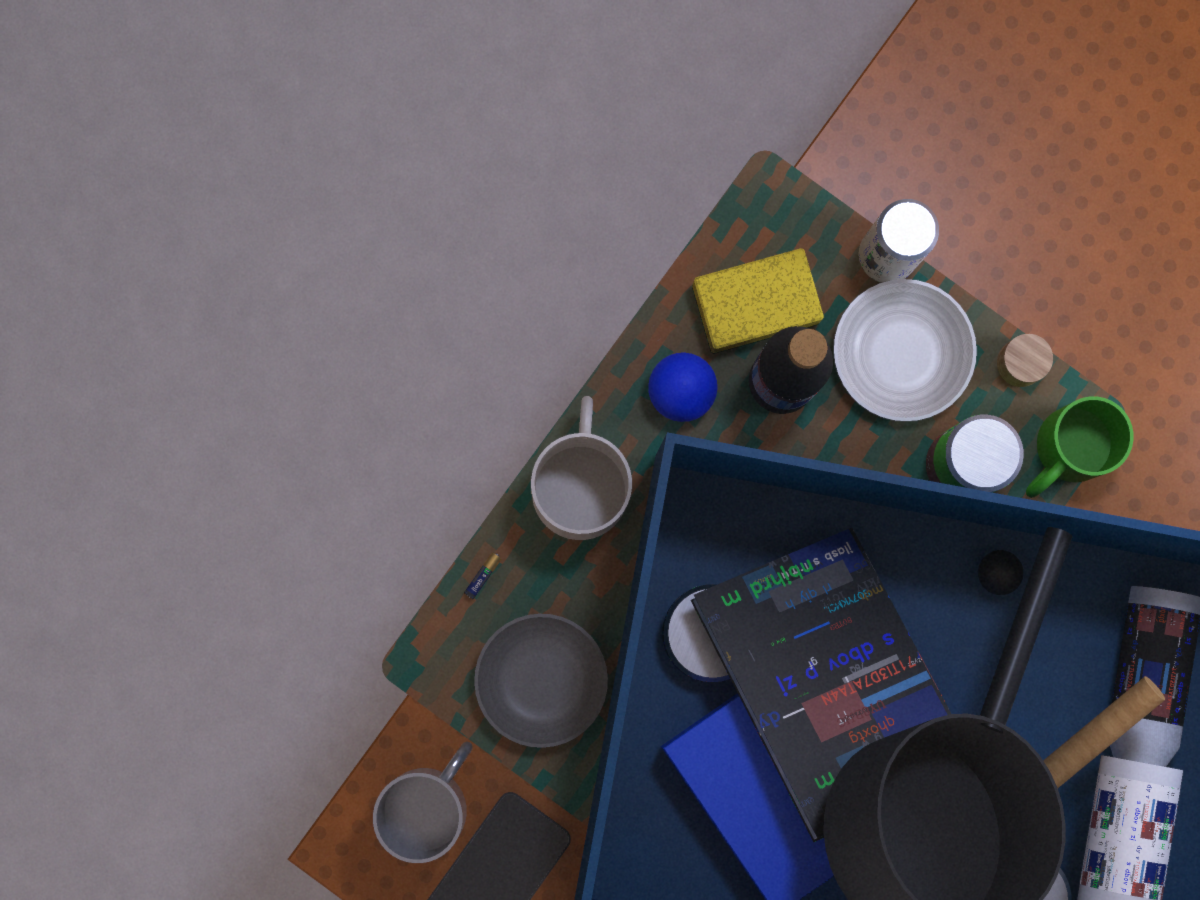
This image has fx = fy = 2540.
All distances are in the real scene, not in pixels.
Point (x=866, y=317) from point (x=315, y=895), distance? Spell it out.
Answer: One hundred twenty-one centimetres
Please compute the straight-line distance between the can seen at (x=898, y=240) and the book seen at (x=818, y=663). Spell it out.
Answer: Thirty-six centimetres
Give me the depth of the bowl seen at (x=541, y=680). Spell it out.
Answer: Two hundred twenty-three centimetres
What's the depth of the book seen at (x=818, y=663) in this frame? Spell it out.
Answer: Two hundred fifteen centimetres
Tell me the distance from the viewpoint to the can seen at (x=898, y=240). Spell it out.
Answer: Two hundred fourteen centimetres
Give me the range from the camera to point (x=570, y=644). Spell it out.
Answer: Two hundred twenty-three centimetres
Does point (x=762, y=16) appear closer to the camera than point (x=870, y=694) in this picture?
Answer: No
